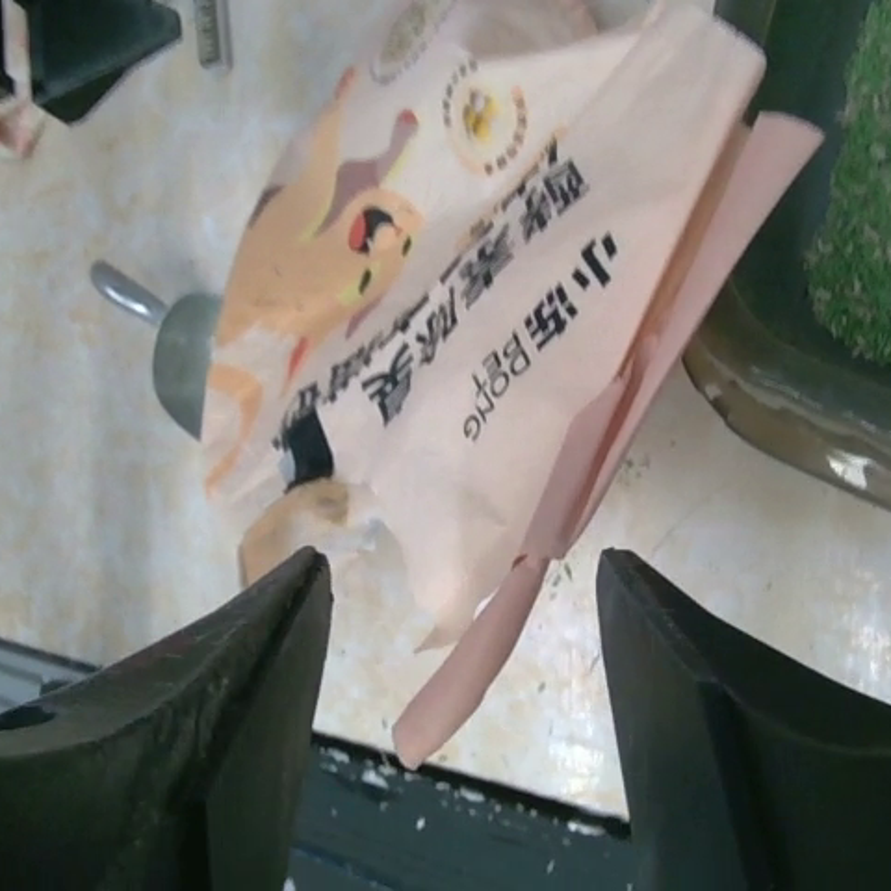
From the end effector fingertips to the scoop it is 39.5 cm.
